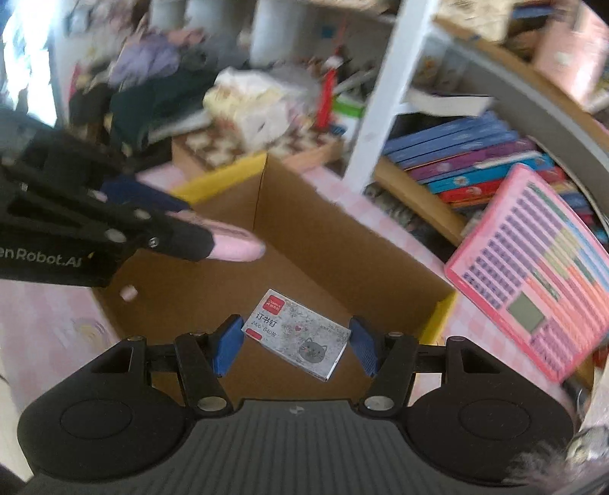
(1) Which is further into the scene, the staple box located at (297, 335) or the spot at pixel (216, 206)?
Solution: spot at pixel (216, 206)
(2) Please compute the straight-line distance between the staple box located at (297, 335) and the spot at pixel (325, 328). Report lengths in centimetres.
Solution: 1.5
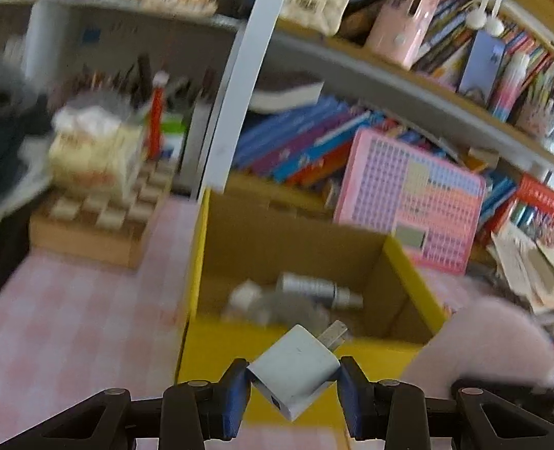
(3) Which is further into the scene, the spot at pixel (185, 3) or the white charger plug located at (296, 370)?
Solution: spot at pixel (185, 3)
(4) Please compute the straight-line distance between the white charger plug located at (296, 370) and the silver cylinder located at (319, 288). Report lengths in centimetres.
Solution: 34.9
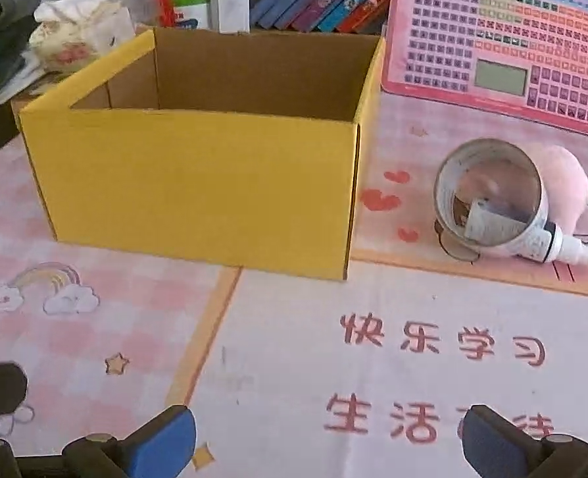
(5) Which is further into the scene, the pink mat located at (474, 384) or the small bottle located at (547, 242)?
Solution: small bottle
(6) Please compute the straight-line distance between the small bottle located at (547, 242) and the pink mat located at (474, 384). Report lengths in centimetres.
Solution: 14.0
